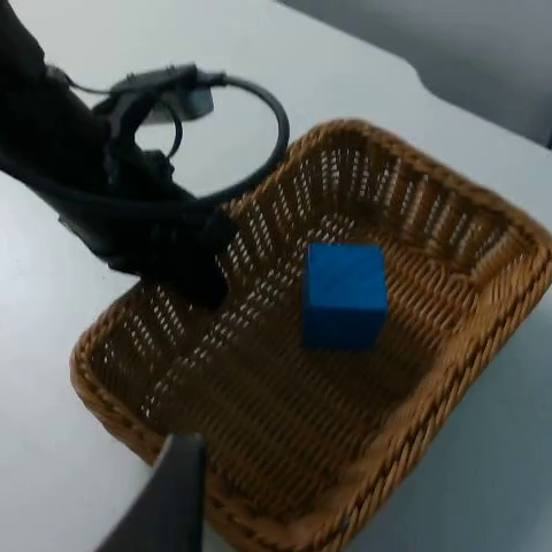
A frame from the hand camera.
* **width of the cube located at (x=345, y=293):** 5.7 centimetres
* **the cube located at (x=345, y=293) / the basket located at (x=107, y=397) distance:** 17.4 centimetres
